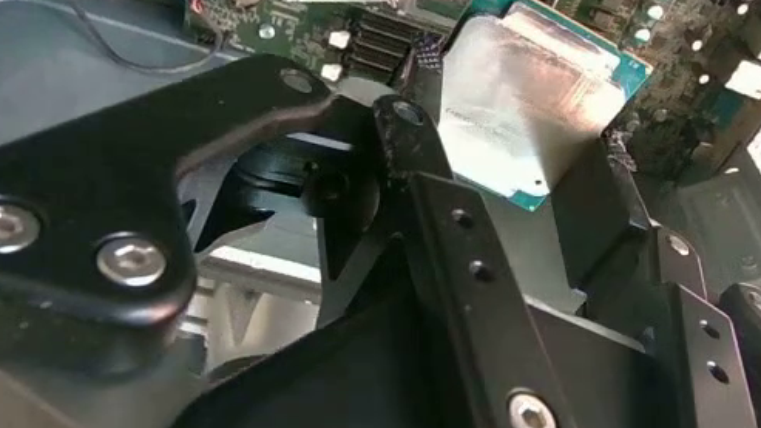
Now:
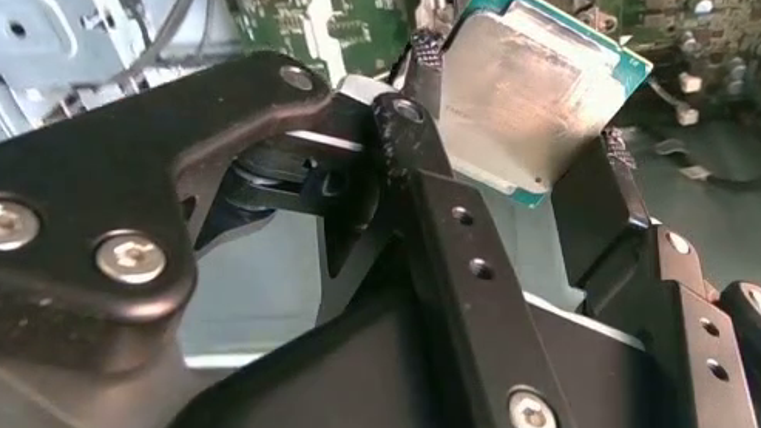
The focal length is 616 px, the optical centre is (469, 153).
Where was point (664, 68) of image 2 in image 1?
hidden
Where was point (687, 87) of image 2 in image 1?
hidden
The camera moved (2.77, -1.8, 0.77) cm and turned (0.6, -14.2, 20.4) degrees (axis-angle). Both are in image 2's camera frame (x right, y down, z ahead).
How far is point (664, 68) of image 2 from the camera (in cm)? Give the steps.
Same point in image 1: hidden, so can't triangulate
Estimated depth ≈ 32.1 cm
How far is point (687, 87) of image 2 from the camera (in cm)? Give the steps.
Same point in image 1: hidden, so can't triangulate
Estimated depth ≈ 30.9 cm
